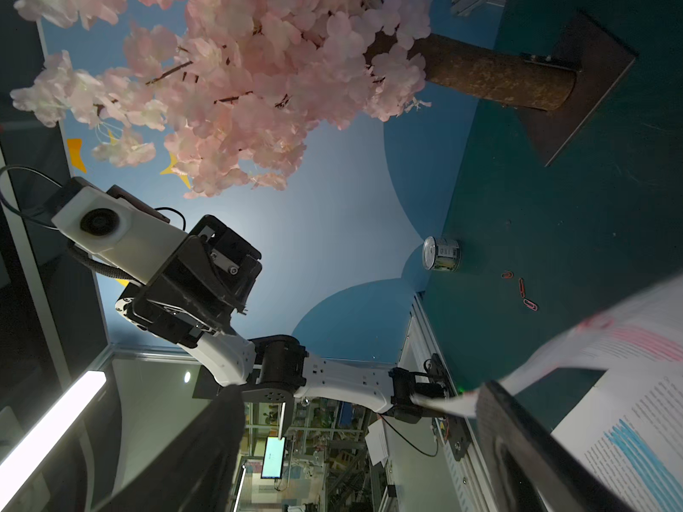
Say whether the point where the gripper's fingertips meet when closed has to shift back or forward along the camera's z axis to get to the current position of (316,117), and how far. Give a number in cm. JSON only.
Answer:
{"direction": "forward", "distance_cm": 25.4}

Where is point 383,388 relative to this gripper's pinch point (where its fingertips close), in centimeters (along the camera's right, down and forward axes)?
(8.4, 20.7, 50.6)

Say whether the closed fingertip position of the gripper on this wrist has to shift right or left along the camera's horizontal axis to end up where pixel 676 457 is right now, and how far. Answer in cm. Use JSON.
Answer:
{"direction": "right", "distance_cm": 27.9}

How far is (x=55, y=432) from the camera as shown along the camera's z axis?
0.731m

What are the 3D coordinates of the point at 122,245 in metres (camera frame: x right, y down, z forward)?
(-0.167, -0.008, 0.229)

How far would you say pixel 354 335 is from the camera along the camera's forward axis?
98.9 cm

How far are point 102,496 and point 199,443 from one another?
14.269 ft

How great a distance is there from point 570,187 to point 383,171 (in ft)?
1.440

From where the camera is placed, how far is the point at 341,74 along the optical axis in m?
0.306

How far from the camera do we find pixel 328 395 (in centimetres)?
56.9

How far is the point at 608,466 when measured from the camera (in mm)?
296

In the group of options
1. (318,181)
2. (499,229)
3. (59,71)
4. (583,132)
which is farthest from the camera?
(318,181)

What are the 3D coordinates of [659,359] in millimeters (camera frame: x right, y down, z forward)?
(291, 89, 254)

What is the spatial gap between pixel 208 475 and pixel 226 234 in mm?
197

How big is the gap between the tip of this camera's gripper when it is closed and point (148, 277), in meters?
0.213

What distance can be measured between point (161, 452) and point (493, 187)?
594 mm

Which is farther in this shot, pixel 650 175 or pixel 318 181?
pixel 318 181

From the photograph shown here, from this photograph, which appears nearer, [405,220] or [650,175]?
[650,175]

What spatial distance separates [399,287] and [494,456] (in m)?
0.827

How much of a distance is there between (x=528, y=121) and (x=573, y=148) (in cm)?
11.3

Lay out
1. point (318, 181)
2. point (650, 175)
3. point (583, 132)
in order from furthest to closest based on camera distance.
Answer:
point (318, 181) > point (583, 132) > point (650, 175)

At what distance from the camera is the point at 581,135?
0.347 m

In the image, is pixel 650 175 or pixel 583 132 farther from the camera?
pixel 583 132

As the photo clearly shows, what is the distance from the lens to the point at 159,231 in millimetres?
236

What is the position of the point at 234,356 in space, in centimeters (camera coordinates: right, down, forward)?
(-17.3, 15.0, 48.7)

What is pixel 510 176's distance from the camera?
0.484 metres

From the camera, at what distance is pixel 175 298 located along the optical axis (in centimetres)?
24.8
